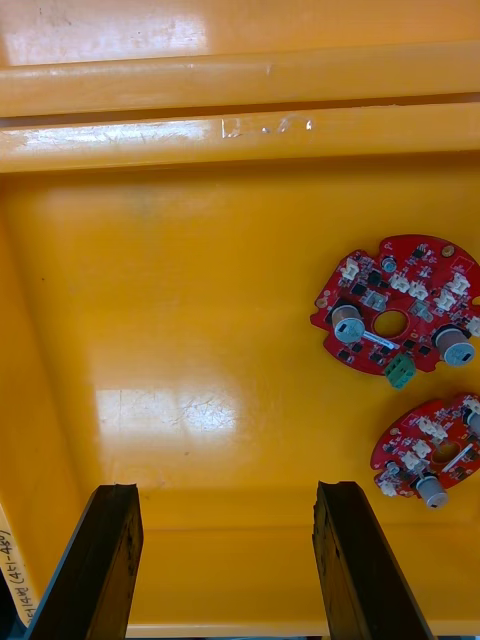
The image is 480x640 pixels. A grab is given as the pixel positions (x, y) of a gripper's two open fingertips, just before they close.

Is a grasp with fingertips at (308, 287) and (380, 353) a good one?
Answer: Yes

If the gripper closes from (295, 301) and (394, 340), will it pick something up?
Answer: Yes

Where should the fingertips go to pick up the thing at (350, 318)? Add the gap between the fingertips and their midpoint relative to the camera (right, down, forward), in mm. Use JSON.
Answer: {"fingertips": [[315, 340], [375, 302]], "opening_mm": 39, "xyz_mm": [64, 6, 220]}

